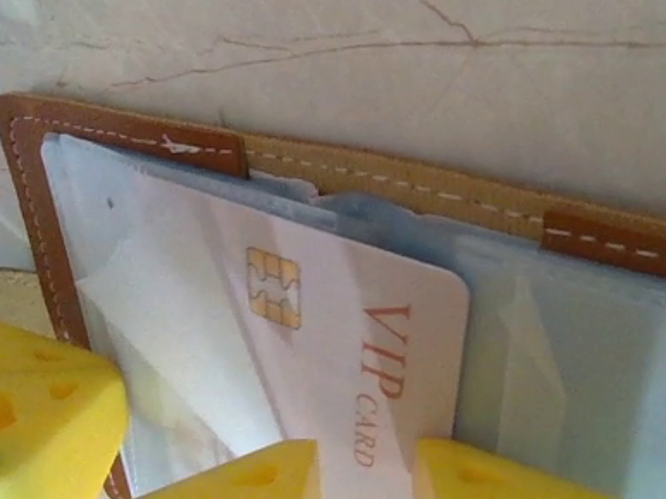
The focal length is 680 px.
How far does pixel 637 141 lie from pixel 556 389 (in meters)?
0.029

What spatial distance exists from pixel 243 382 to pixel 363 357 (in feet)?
0.088

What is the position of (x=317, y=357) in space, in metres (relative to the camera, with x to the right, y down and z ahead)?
(-0.002, 0.015, 0.095)

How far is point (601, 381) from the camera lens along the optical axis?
72 mm

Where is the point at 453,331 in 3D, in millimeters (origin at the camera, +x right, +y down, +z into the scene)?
(14, 10, 81)

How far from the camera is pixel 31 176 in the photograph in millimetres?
125

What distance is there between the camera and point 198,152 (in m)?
0.098

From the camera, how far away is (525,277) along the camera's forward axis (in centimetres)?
7.3

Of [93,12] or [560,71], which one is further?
[93,12]

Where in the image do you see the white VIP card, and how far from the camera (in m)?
[329, 338], 0.092 m

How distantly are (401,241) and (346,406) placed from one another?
2.8 cm

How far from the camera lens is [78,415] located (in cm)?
11.6

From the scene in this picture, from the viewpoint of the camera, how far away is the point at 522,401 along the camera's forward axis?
7.9 cm

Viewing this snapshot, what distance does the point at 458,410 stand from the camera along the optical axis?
85 millimetres

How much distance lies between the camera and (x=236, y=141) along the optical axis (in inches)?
3.71

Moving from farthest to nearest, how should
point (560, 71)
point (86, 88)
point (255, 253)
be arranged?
1. point (86, 88)
2. point (255, 253)
3. point (560, 71)

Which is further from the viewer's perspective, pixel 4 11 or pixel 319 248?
pixel 4 11
